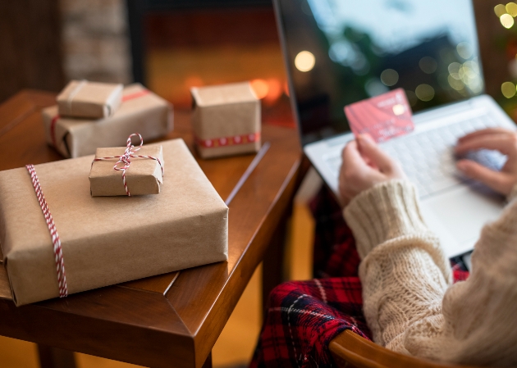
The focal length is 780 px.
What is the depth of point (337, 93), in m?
1.09
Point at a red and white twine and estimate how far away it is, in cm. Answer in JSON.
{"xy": [52, 230], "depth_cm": 77.7}
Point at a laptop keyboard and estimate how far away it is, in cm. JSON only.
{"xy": [436, 156], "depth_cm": 109.7}
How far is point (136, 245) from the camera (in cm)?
79.8
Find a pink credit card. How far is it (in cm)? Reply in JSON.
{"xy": [381, 115], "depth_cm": 104.8}
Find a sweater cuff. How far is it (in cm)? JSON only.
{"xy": [384, 215], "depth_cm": 92.5}
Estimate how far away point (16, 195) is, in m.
0.82
